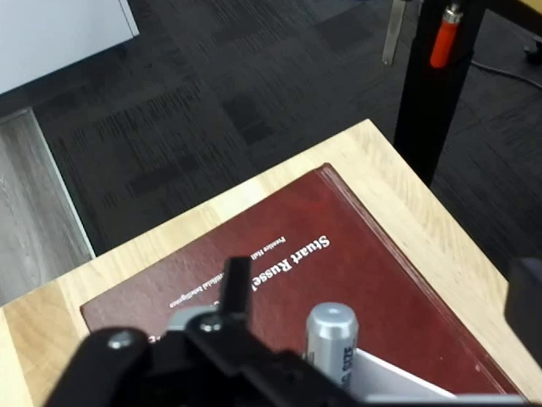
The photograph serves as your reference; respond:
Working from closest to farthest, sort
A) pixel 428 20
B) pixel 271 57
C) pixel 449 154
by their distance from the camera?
pixel 428 20
pixel 449 154
pixel 271 57

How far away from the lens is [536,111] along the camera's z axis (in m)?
1.487

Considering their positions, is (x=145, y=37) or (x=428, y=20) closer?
(x=428, y=20)

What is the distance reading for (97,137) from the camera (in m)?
1.580

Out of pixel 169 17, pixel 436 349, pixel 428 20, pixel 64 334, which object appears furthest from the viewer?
pixel 169 17

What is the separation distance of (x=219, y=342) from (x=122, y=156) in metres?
1.496

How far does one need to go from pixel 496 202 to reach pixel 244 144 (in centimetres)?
69.8

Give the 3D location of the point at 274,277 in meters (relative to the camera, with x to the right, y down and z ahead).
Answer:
(0.003, 0.048, 0.343)

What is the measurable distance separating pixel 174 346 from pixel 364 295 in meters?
0.230

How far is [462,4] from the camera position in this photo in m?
0.625

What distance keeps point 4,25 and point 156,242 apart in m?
1.268

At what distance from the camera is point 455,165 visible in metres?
1.428

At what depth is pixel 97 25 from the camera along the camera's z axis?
1.564m

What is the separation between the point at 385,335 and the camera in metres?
0.317

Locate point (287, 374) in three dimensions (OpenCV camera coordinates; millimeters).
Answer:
(3, 30, 92)

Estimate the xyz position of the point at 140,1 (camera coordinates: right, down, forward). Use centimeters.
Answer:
(-44.5, -68.9, 186.6)

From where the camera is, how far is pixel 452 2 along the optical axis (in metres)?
0.632

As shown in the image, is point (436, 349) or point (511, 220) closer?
point (436, 349)

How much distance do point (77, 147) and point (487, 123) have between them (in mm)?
1166

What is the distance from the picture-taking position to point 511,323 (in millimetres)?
158

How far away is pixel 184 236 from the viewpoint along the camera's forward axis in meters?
0.407

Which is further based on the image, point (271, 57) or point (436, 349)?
point (271, 57)

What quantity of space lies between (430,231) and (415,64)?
0.464 m
